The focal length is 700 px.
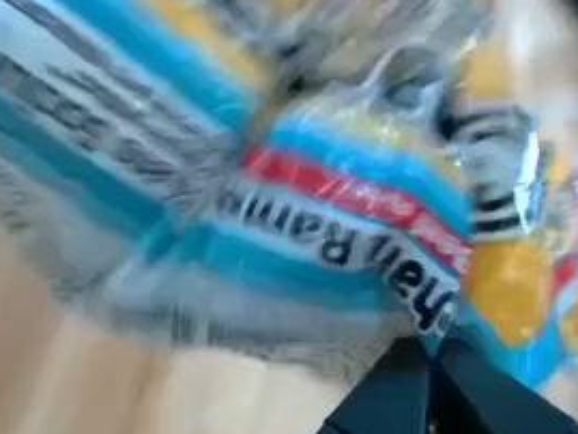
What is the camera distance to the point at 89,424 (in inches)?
9.78

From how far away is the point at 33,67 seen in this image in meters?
0.11

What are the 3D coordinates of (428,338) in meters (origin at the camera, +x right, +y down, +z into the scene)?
(0.021, 0.018, 0.101)

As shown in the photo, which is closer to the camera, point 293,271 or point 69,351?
point 293,271

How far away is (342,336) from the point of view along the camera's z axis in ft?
0.37

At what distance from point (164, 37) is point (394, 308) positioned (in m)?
0.06

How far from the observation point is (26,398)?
237 millimetres

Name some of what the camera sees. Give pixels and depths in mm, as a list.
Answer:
- yellow-and-blue packet (209, 138): 113 mm

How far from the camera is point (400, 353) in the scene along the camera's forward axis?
9.6 centimetres

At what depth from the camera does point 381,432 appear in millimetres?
71

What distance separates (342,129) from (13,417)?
17.5 centimetres

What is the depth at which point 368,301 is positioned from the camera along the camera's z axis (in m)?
0.11

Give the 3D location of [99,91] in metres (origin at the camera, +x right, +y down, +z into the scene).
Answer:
(-0.028, -0.019, 0.110)

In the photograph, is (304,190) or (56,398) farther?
(56,398)

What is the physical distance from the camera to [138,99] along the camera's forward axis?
111mm

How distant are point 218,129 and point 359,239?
0.03 metres

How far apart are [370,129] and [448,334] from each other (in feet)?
0.12
